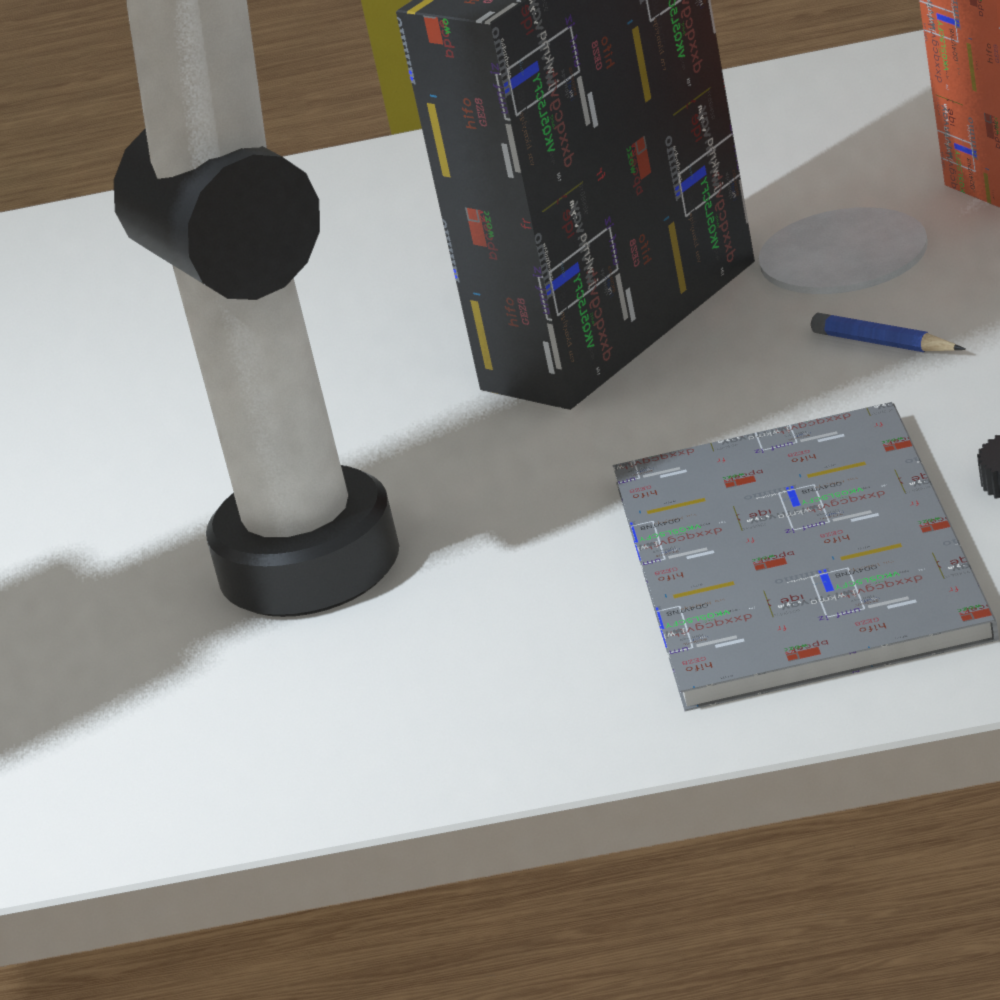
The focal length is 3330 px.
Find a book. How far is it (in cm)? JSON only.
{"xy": [799, 556], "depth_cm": 149.9}
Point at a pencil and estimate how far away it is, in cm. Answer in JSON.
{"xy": [879, 333], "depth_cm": 166.8}
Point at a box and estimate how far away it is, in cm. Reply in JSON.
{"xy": [576, 178], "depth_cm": 164.4}
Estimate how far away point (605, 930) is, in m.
2.460
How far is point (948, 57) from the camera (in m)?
1.757
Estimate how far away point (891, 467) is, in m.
1.550
